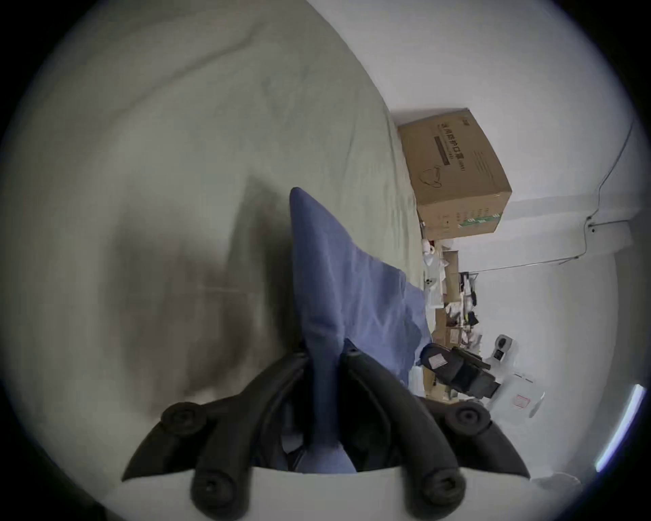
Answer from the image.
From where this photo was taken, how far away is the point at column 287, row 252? about 4.7 in
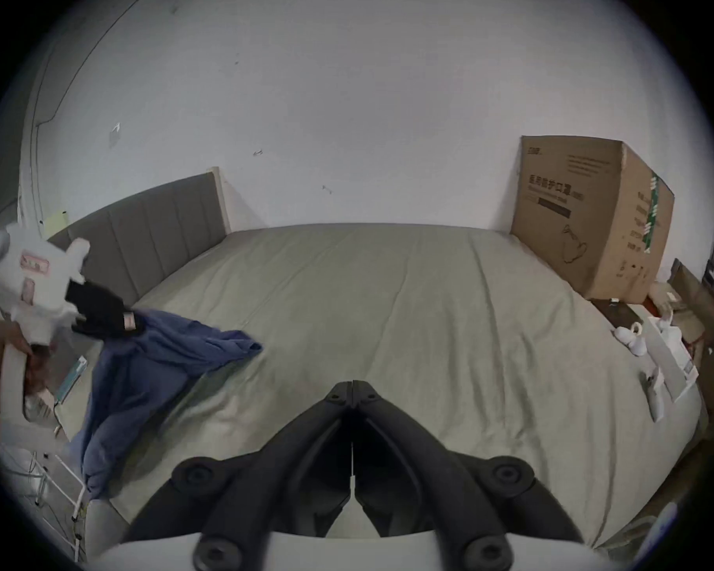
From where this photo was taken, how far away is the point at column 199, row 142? about 33.4 in
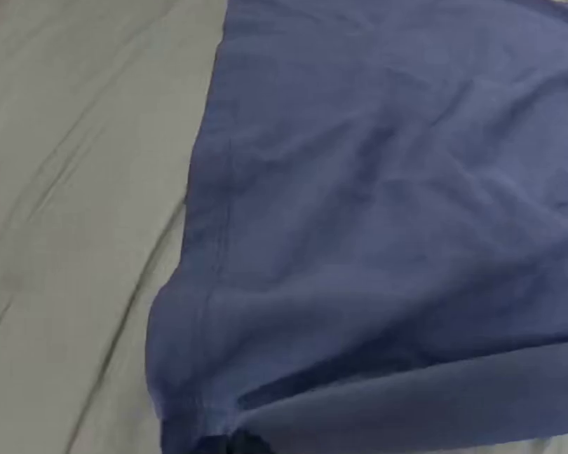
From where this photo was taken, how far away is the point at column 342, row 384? about 5.7 in
